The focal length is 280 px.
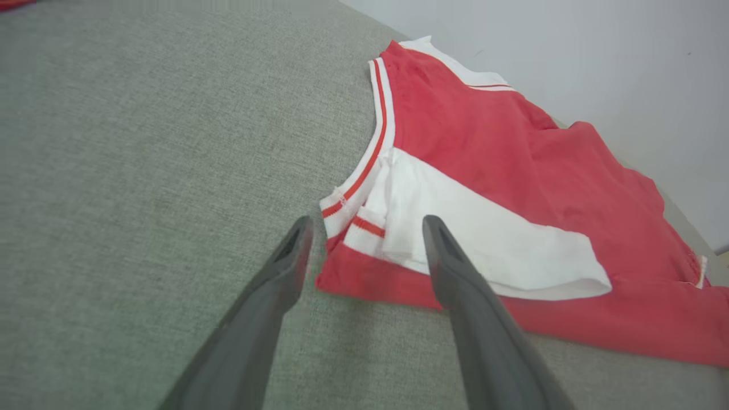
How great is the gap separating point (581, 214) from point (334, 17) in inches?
11.69

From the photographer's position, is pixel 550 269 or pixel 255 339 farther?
pixel 550 269

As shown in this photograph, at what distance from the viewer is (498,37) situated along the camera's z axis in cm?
51.4

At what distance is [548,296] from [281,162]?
0.533ft

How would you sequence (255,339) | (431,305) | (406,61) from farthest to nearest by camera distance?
(406,61)
(431,305)
(255,339)

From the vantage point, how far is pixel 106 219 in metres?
0.105

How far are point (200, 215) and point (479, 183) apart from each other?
0.565ft

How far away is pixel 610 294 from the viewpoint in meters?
0.197

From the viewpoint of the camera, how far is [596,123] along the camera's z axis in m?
0.622

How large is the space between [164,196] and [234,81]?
0.085m

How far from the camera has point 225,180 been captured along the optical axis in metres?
0.130

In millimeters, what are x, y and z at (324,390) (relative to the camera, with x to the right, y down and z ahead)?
(-17, 71, 111)

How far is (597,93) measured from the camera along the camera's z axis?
1.877 feet

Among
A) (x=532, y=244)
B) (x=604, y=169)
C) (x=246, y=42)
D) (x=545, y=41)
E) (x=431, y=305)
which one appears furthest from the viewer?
(x=545, y=41)

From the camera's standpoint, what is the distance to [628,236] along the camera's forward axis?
24.7 cm

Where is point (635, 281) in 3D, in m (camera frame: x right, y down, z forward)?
(0.220, 0.051, 0.213)

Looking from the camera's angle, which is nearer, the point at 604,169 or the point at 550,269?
the point at 550,269

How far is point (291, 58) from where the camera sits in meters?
0.192

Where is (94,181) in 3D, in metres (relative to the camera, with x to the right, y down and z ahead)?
(-0.112, -0.016, 0.108)

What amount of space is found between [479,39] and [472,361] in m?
0.624

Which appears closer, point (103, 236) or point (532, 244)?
point (103, 236)

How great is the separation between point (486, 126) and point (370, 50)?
12.8 cm

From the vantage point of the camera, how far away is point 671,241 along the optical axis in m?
0.273
